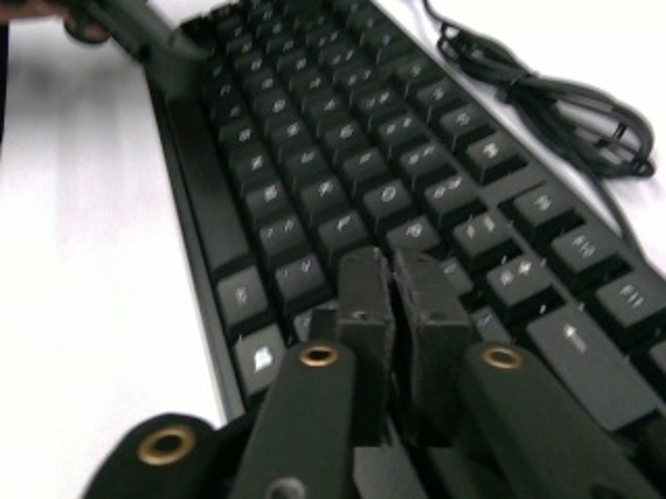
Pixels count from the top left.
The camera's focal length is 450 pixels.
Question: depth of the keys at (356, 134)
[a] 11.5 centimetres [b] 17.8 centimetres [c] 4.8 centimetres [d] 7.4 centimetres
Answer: [b] 17.8 centimetres

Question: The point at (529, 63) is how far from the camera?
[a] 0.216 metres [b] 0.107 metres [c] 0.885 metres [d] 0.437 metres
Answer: [a] 0.216 metres

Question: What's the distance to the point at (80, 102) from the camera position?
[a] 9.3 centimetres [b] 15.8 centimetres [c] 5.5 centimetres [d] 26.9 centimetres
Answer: [d] 26.9 centimetres

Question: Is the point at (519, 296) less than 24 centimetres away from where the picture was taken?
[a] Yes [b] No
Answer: [a] Yes

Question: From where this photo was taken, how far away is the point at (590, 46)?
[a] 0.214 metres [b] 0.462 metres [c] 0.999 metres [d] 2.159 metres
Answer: [a] 0.214 metres

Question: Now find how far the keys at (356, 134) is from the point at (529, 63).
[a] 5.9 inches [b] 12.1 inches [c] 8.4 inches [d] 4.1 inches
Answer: [d] 4.1 inches

